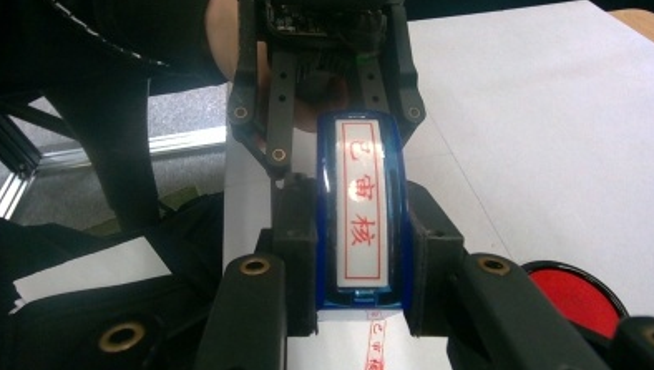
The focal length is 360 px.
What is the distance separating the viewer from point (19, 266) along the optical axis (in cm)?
24.4

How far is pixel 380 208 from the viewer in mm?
88

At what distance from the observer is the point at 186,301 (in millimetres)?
284

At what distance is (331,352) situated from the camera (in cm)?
21.3

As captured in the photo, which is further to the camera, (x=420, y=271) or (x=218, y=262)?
(x=218, y=262)

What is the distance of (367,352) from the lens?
0.213 meters

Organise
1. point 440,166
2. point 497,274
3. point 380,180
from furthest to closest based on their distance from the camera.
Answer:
1. point 440,166
2. point 380,180
3. point 497,274

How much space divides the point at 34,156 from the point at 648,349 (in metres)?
1.626

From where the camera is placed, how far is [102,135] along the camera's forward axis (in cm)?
38.2

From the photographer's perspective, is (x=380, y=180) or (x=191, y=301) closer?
(x=380, y=180)

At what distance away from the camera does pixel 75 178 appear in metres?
1.236

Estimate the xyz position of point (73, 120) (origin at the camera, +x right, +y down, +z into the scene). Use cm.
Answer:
(-26.1, -6.7, 36.5)

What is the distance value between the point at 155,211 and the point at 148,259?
0.727 feet

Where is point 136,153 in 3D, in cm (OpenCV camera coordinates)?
(-22.3, -3.7, 41.8)

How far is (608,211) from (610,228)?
1.6cm

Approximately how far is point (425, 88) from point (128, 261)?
1.064 feet

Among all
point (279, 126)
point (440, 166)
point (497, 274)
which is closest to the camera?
point (497, 274)

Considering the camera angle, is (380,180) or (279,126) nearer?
(380,180)

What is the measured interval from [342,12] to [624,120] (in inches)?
13.07

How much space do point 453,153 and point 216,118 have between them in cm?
128.7

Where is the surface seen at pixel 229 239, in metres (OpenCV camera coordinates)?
(-0.073, 0.041, 0.268)

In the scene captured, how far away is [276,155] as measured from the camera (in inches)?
5.40

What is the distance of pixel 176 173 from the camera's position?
4.145 ft
